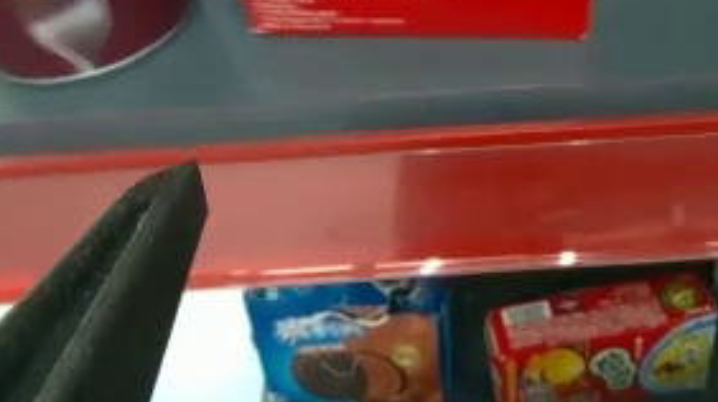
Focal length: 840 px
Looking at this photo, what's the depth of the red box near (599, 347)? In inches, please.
20.4 in
